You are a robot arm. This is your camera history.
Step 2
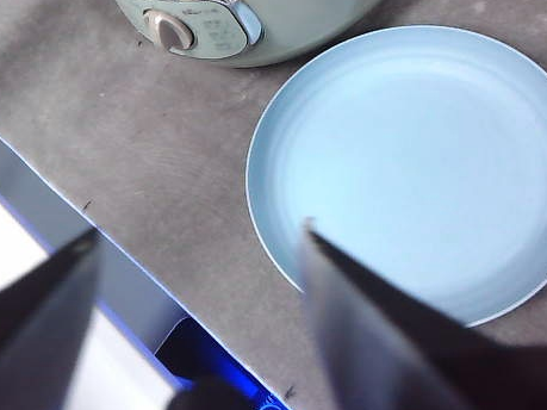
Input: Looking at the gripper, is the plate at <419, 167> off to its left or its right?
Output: Right
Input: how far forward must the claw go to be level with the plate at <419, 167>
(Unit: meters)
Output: 0.20 m
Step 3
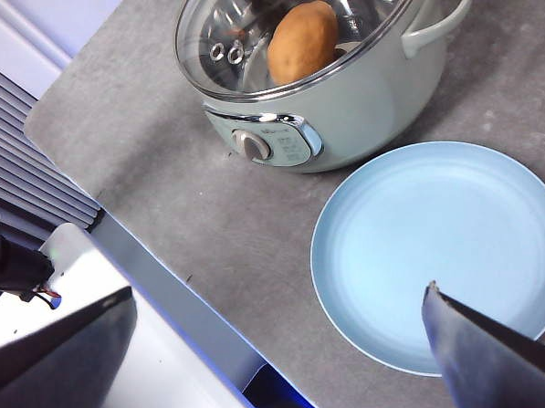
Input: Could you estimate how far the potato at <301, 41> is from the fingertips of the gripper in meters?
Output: 0.32 m
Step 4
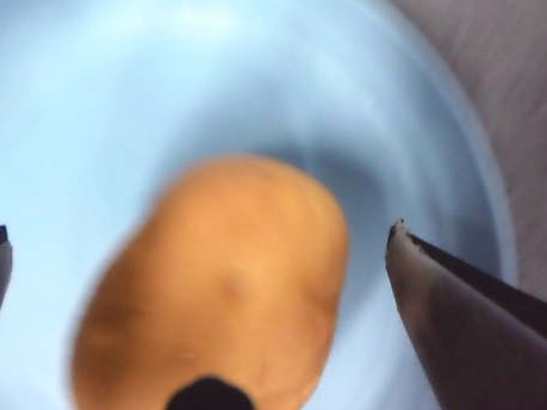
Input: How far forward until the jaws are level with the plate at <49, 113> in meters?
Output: 0.06 m
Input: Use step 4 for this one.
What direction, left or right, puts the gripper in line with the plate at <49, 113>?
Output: Left
